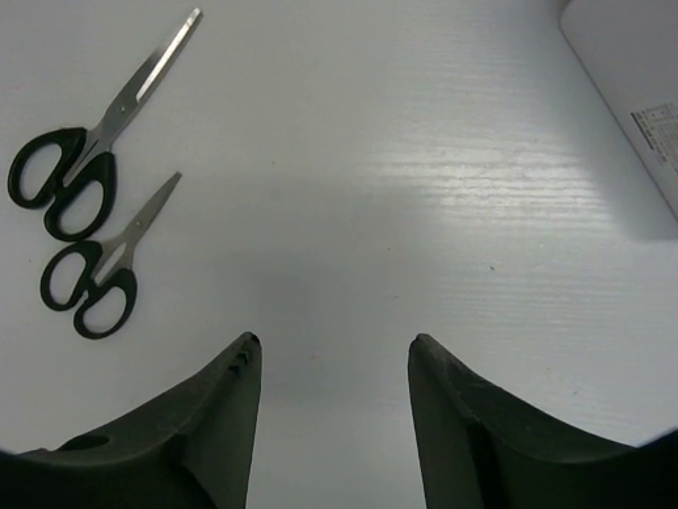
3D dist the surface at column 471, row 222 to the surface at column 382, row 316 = 73 millimetres
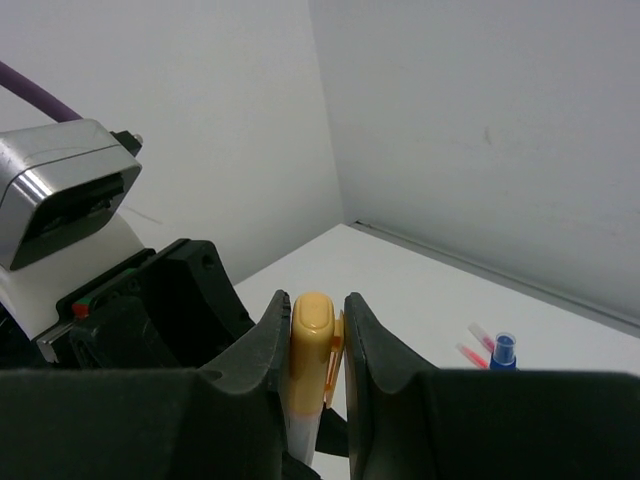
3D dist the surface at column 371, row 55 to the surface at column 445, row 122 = 188 millimetres
